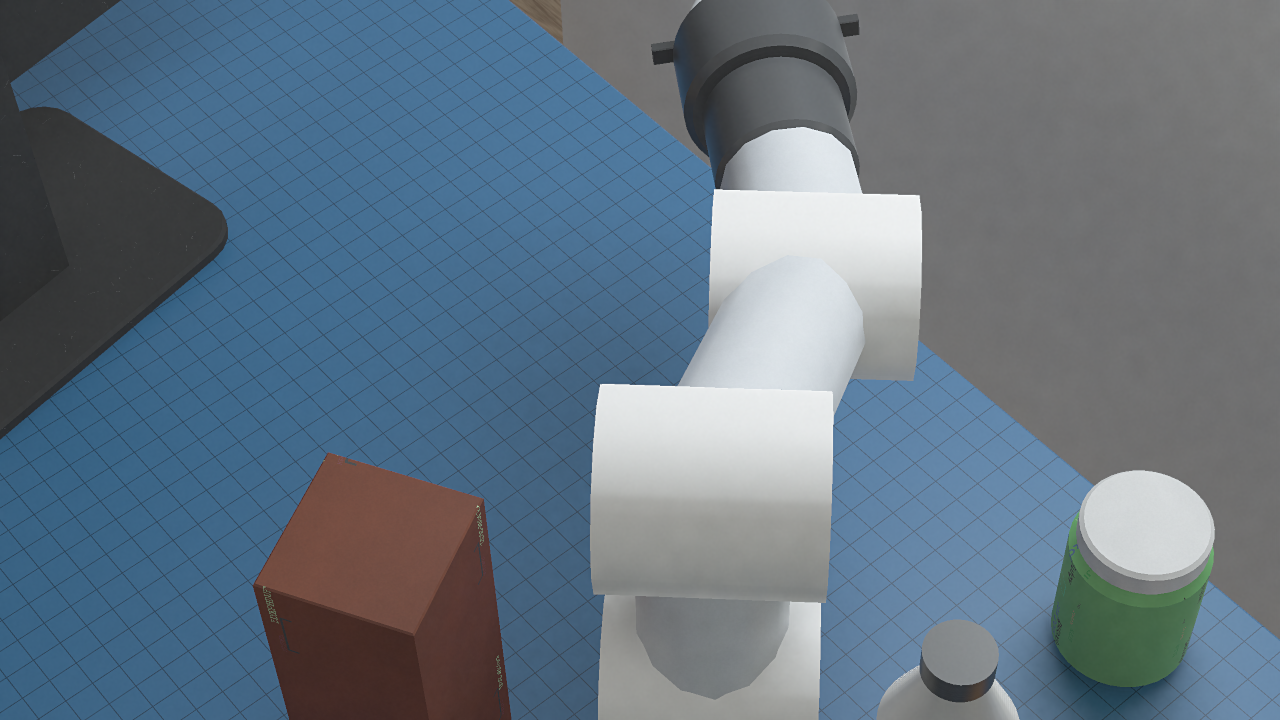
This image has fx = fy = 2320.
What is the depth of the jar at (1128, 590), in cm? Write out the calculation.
Real size ≈ 10.6 cm
Edges: (1102, 682), (1162, 474)
Apparent size = √((1162 - 1102)² + (682 - 474)²) = 216 px
Distance = focal length · real size / apparent size = 2320 · 10.6 / 216 = 113.9 cm
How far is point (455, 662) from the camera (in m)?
0.974
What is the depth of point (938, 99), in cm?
173.4
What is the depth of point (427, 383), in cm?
123.4
